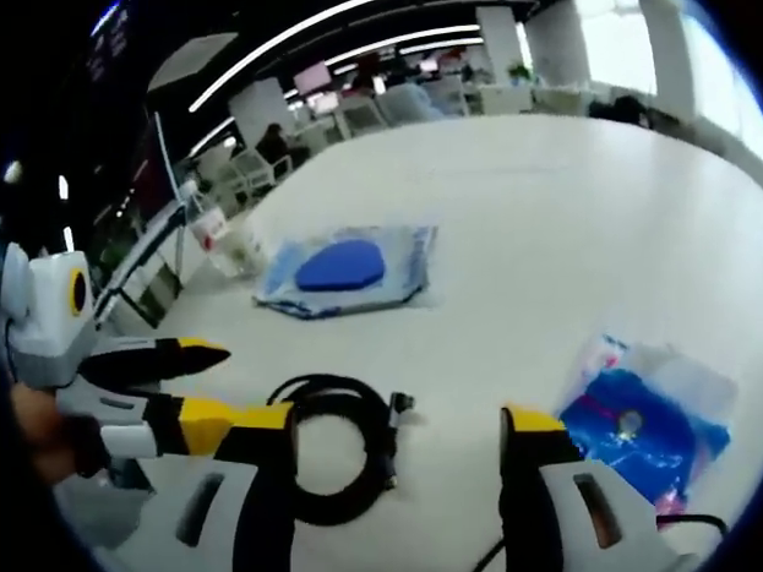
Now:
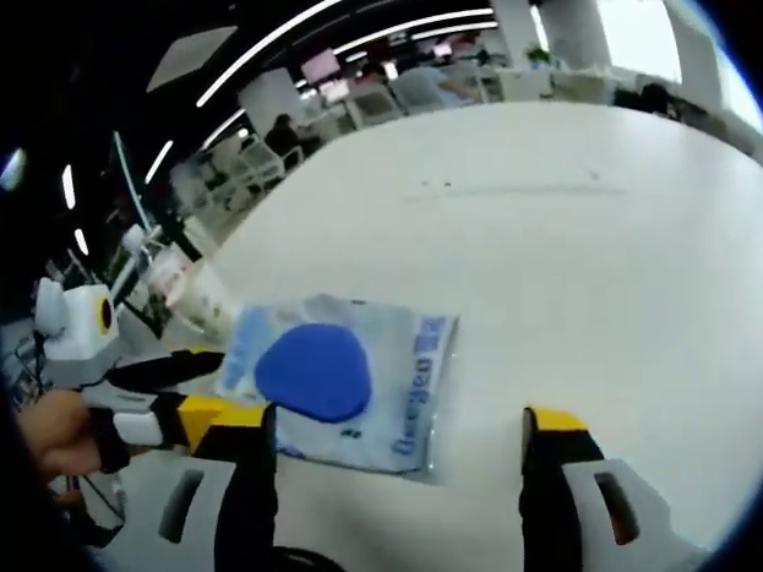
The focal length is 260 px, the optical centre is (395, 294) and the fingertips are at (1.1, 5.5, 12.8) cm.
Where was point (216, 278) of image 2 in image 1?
[259, 224]
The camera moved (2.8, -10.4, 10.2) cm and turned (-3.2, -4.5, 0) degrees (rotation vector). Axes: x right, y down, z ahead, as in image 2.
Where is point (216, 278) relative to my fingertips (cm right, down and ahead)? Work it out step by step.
Same point in image 1: (259, 224)
Lens distortion: too large to triangulate
Depth ≈ 24.0 cm
Right of the camera ≈ -20.1 cm
Down from the camera ≈ -1.8 cm
From the fingertips = (right, down, depth) - fingertips = (-20.1, -1.8, 24.0) - (1.1, 5.5, 12.8) = (-21.2, -7.3, 11.2) cm
Between the fingers? no
